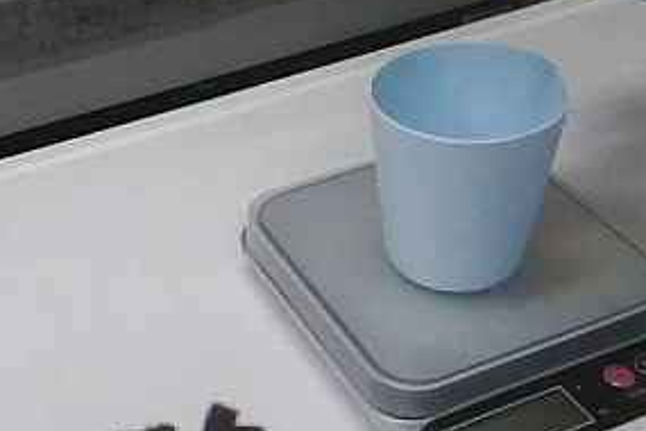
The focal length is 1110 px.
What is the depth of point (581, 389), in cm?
43.6
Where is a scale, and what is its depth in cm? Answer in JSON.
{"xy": [547, 398], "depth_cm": 43.3}
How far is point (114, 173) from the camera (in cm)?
61.6
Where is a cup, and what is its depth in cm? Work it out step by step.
Position in the image: (465, 114)
Edges: (470, 44), (470, 289)
Size in the image = 289 - 44 = 245 px
Physical size ~ 9.9 cm
Depth = focal length * physical size / size in the image = 1110 * 9.9 / 245 = 44.9 cm
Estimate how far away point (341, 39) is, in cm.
69.8
